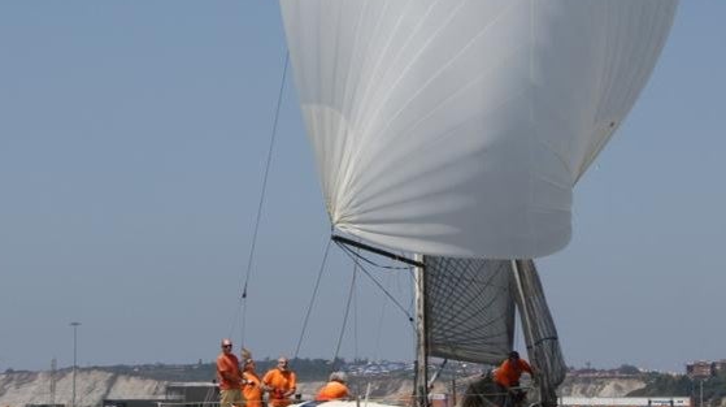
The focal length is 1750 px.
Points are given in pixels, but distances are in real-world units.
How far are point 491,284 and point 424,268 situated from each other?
3.66 ft

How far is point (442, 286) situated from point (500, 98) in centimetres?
408

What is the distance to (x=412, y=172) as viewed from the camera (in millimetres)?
23729

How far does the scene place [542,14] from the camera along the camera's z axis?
23330 millimetres

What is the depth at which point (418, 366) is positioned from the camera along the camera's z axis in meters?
26.2

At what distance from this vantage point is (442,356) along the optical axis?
26181mm

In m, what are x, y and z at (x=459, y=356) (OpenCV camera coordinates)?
(1.44, 2.29, 26.30)

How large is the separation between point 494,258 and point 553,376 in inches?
152

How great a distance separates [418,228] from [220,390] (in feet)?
18.1

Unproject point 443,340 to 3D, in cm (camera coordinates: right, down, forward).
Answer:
(121, 203, 2623)

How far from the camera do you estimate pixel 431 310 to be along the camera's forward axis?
26.3 m

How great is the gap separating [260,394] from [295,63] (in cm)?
522

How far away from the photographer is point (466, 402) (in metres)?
24.9

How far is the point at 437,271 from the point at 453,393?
6.45 ft

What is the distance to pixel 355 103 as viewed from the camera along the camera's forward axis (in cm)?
2451

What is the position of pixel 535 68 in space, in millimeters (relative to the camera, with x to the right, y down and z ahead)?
(2318, -1811, 23361)

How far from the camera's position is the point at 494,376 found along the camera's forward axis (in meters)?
25.4

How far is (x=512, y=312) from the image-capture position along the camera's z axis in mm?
26916
